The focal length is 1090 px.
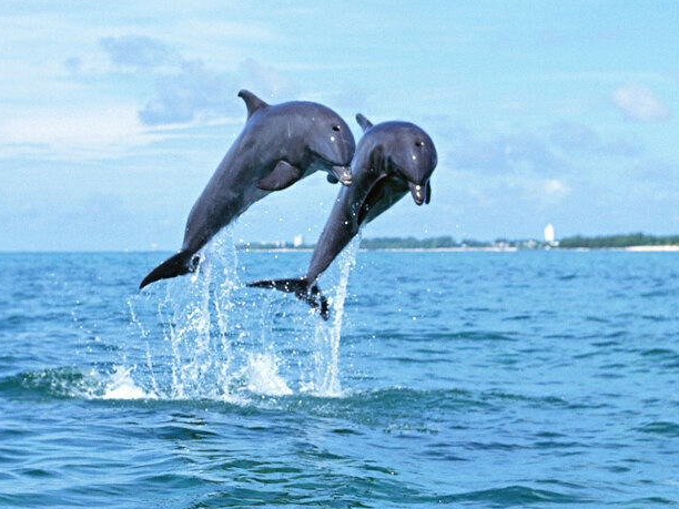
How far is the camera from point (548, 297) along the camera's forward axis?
50.7 meters

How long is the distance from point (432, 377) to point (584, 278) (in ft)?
191

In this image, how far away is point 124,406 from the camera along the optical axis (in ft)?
53.1

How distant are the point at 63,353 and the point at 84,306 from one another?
747 inches

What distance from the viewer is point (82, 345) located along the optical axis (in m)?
25.9

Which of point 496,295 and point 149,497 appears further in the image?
point 496,295

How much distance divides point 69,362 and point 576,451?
1216 cm

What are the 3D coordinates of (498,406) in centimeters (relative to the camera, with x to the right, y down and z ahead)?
(238, 228, 1655)

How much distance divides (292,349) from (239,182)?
15504mm

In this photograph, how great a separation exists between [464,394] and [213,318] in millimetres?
21736

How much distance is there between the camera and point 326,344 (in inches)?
1024

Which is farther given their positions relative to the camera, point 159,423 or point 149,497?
point 159,423

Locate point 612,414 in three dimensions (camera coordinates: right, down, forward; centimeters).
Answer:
(397, 232, 1609)

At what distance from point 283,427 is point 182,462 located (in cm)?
247

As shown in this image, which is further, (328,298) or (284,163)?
(328,298)

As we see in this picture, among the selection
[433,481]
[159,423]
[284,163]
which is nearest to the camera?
[284,163]

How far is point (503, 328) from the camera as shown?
31.6 m

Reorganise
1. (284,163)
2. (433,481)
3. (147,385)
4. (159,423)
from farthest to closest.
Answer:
(147,385)
(159,423)
(433,481)
(284,163)

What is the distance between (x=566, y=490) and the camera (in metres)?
11.1

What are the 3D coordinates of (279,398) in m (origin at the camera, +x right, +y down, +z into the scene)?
(-0.94, 2.23, 16.96)

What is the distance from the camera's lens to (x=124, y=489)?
35.7 ft

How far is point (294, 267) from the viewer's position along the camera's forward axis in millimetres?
74909

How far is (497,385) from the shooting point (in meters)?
19.1
